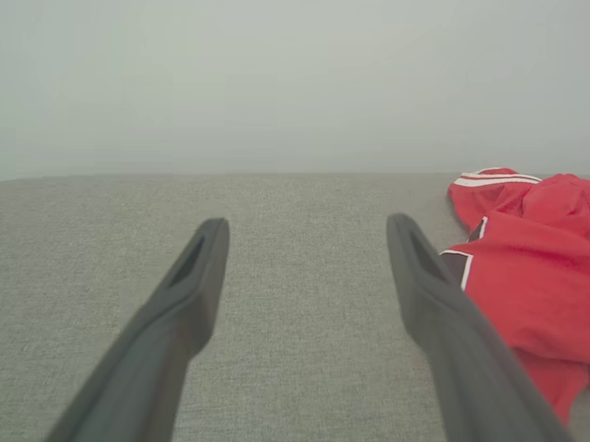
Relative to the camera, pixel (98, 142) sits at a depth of 62 cm.
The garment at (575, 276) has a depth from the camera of 22 cm.
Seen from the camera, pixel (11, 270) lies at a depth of 33 cm.
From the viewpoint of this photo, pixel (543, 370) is 21 cm away.
